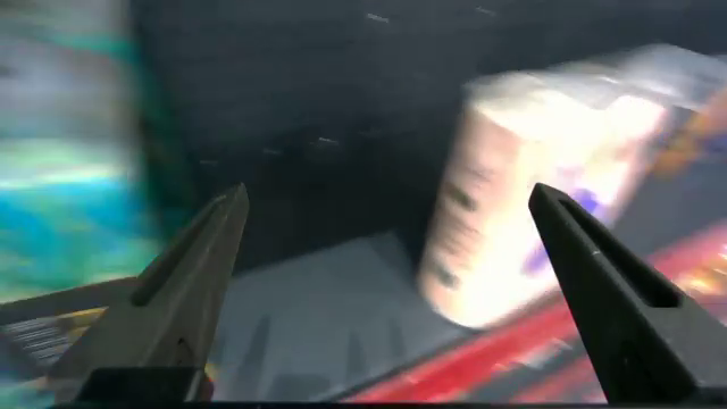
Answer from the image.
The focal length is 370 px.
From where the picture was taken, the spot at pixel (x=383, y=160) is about 0.50m away.
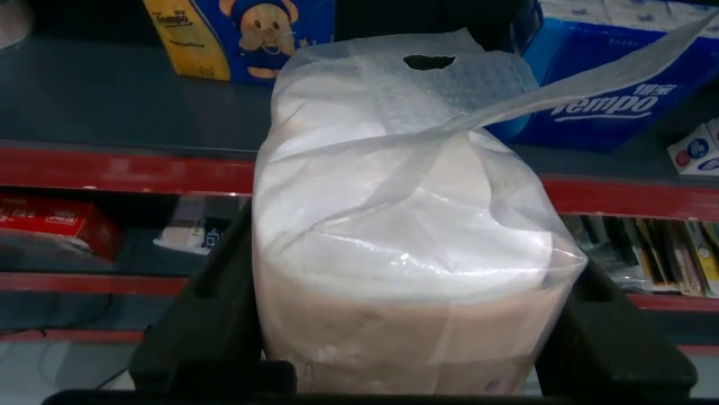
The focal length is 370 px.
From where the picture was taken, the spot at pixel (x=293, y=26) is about 0.32m away.
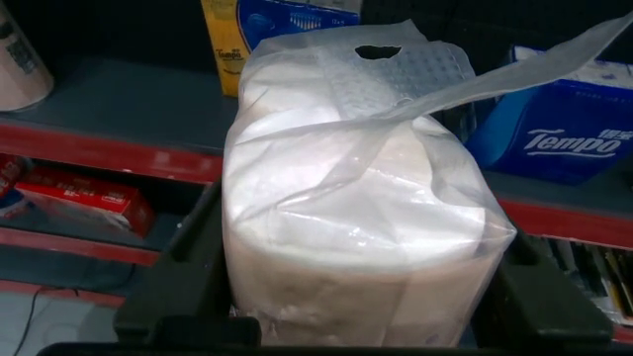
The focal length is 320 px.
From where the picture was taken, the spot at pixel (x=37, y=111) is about 0.40m away.
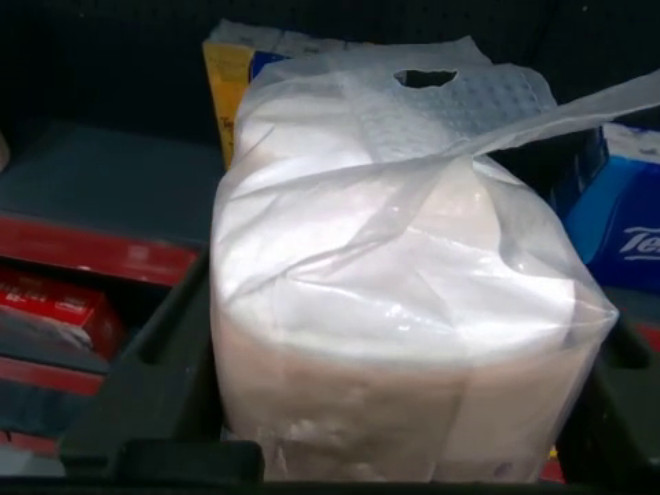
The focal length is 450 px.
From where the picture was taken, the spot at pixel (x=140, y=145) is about 0.50m away.
